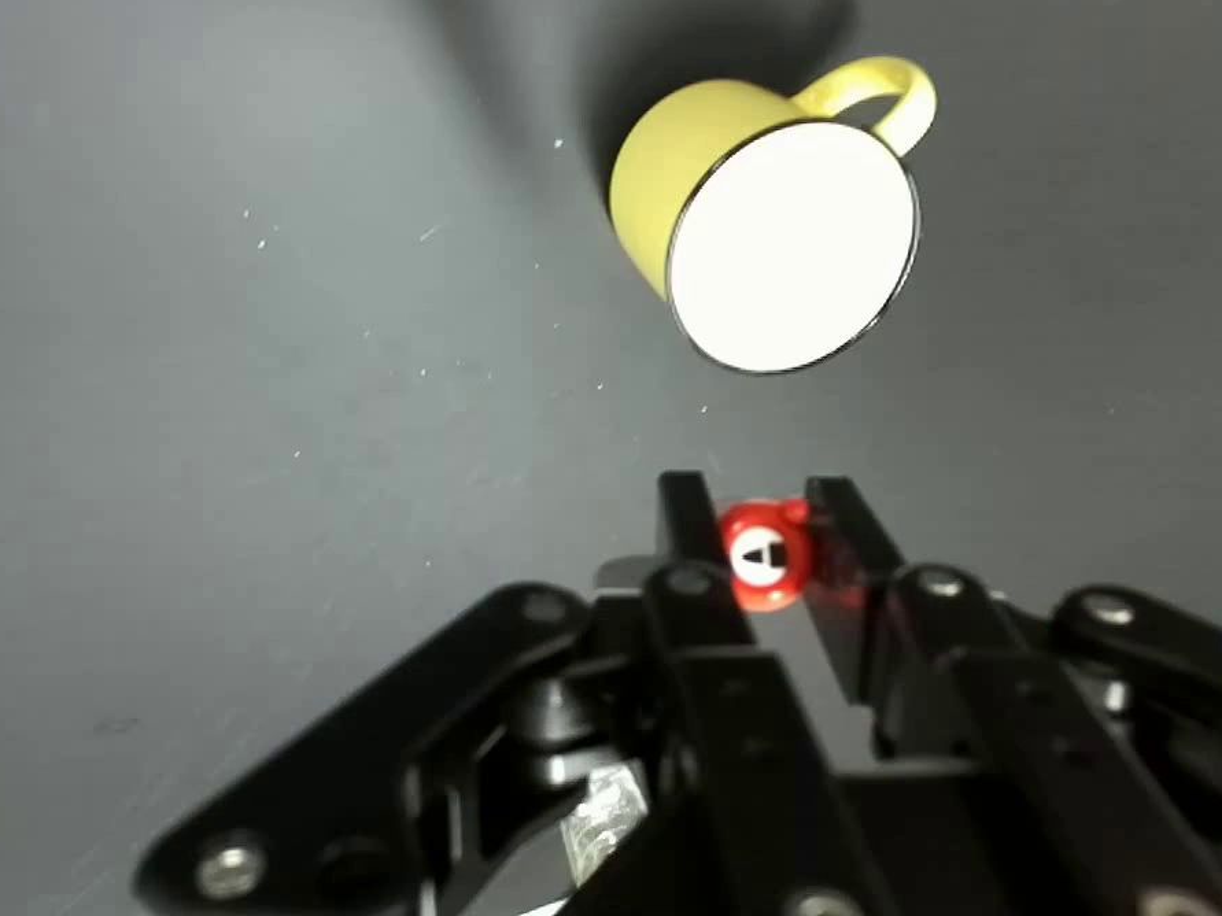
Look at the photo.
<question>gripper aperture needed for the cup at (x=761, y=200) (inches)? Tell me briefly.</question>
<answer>Maybe 4.2 inches.</answer>
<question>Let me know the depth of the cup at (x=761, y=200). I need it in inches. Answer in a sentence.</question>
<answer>Its depth is about 13.3 inches.</answer>
